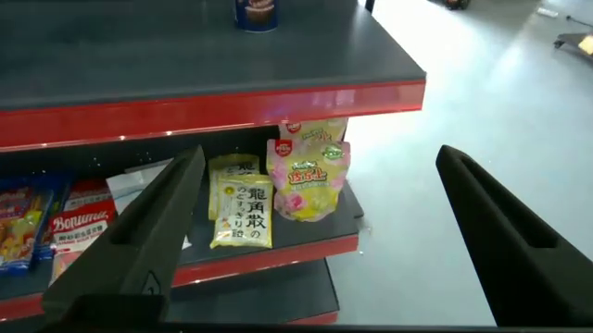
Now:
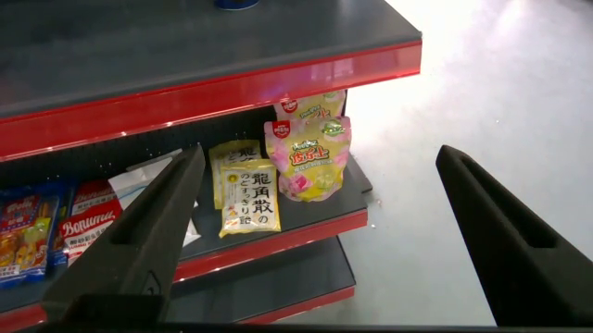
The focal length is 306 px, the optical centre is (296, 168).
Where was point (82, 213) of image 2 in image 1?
[74, 209]
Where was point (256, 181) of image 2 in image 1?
[252, 196]
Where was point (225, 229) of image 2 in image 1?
[217, 240]
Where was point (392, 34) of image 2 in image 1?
[398, 72]
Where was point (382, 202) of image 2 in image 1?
[372, 229]
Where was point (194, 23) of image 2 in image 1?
[212, 41]
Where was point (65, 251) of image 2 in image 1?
[52, 246]
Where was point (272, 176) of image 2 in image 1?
[269, 192]
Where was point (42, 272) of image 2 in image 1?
[25, 265]
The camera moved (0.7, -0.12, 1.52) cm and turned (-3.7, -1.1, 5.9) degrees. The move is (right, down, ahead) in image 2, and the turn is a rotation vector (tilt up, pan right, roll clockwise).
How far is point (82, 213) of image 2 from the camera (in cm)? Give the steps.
Match in image 1: (74, 209)
Lens distortion: small
With the camera's turn undone = (74, 209) rotated by (3.7, 1.1, -5.9) degrees = (89, 210)
Disparity in x = 89 - 82 = 7 px, too small to triangulate
Estimated depth ≈ 67.7 cm
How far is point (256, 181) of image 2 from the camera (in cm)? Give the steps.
Match in image 1: (252, 196)
Lens distortion: small
With the camera's turn undone = (252, 196) rotated by (3.7, 1.1, -5.9) degrees = (260, 180)
Disparity in x = 260 - 256 = 4 px, too small to triangulate
Estimated depth ≈ 72.7 cm
